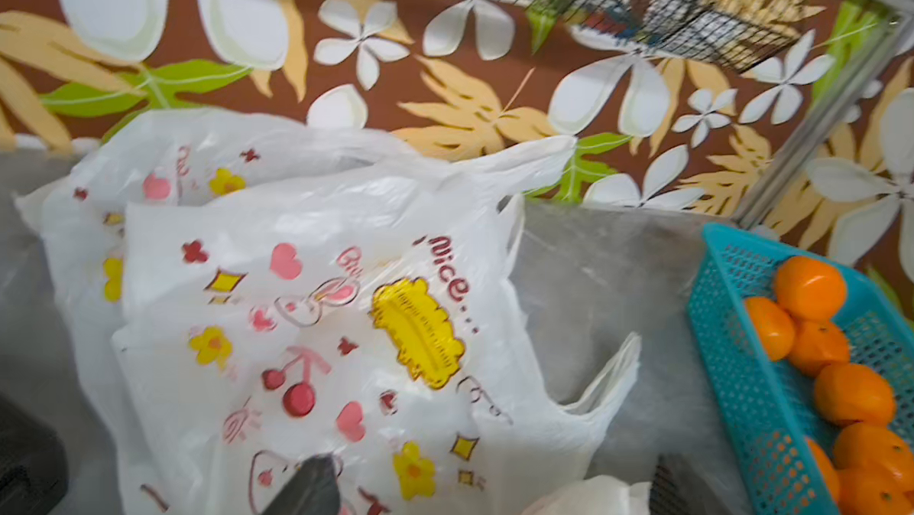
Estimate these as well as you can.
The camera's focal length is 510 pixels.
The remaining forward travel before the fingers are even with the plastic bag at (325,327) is 28cm.
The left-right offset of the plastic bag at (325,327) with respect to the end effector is 14cm to the left.
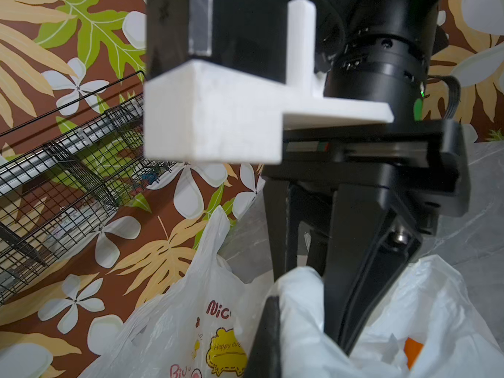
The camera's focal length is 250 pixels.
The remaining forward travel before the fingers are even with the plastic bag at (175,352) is 15cm.
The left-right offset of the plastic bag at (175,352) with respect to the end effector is 15cm to the left.
